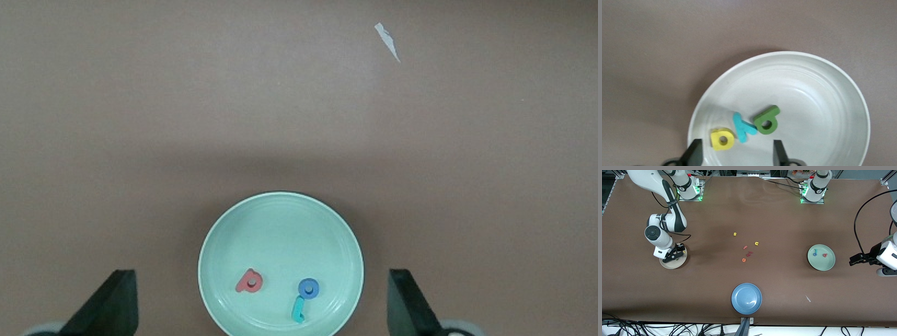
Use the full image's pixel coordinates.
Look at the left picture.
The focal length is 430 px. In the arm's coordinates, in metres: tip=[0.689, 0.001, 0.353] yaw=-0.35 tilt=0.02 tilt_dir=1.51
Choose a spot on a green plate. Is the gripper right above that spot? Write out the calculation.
Green plate: pixel (266, 234)
Spot straight below the gripper: (284, 149)
Error right in the picture ≈ -0.024 m
Error up in the picture ≈ -0.104 m
Picture right, in the arm's axes = (cos(yaw), sin(yaw)) = (cos(-0.35), sin(-0.35)) = (0.939, -0.343)
Picture up, in the arm's axes = (-sin(yaw), cos(yaw)) = (0.343, 0.939)
Move = error right × picture right + error up × picture up = -0.024 × (0.939, -0.343) + (-0.104) × (0.343, 0.939) = (-0.058, -0.089) m
Target = tip + move = (0.689, 0.001) + (-0.058, -0.089) = (0.631, -0.088) m
Distance to move = √((-0.058)² + (-0.089)²) = 0.106 m
Lined up (within 0.02 m)? 0.106 ≥ 0.02, so no
